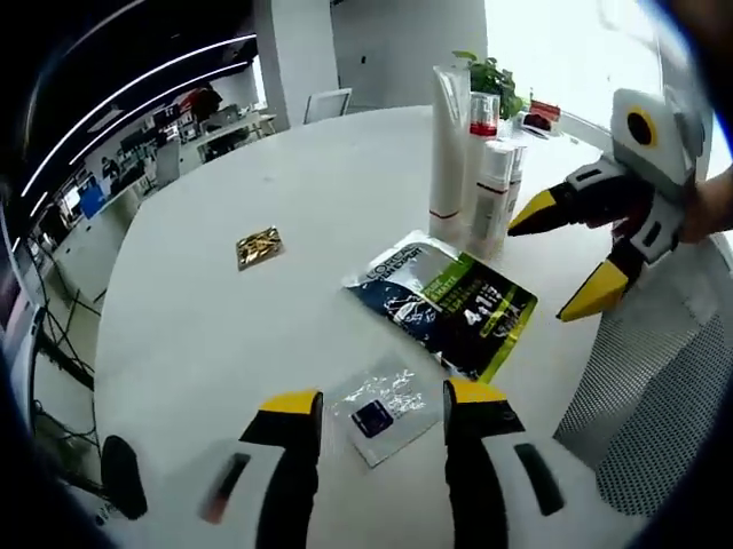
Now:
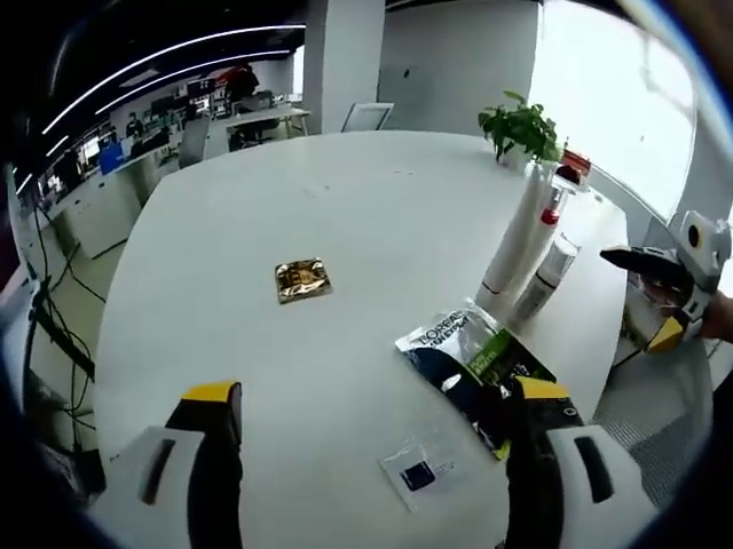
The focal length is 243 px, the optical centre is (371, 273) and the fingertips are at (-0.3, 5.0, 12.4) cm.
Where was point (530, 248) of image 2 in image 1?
[468, 163]
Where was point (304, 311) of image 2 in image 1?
[260, 273]
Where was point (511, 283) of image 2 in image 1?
[461, 204]
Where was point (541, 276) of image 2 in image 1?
[482, 183]
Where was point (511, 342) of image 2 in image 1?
[473, 265]
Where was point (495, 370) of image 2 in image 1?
[456, 294]
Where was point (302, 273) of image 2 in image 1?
[258, 242]
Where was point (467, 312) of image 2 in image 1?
[419, 244]
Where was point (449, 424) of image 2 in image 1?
[407, 358]
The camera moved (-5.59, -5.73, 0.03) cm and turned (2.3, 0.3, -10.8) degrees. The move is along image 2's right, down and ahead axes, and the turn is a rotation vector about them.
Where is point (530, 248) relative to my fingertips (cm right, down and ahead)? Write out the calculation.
Match in image 1: (468, 163)
Lens distortion: too large to triangulate
Estimated depth: about 23.5 cm
Right of the camera: about 18.3 cm
Down from the camera: about -2.9 cm
From the fingertips = (right, down, depth) - fingertips = (18.3, -2.9, 23.5) - (-0.3, 5.0, 12.4) = (18.6, -7.9, 11.1) cm
Between the fingers? no
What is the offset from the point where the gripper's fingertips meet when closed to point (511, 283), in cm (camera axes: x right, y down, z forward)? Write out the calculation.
Match in image 1: (461, 204)
Lens distortion: too large to triangulate
Estimated depth: about 24.5 cm
Right of the camera: about 16.0 cm
Down from the camera: about 1.1 cm
From the fingertips = (right, down, depth) - fingertips = (16.0, 1.1, 24.5) - (-0.3, 5.0, 12.4) = (16.3, -3.9, 12.1) cm
Between the fingers? no
